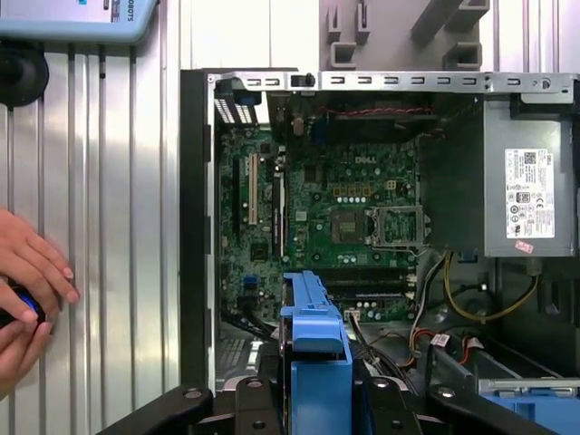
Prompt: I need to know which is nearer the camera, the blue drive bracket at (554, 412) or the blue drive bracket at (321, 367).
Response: the blue drive bracket at (321, 367)

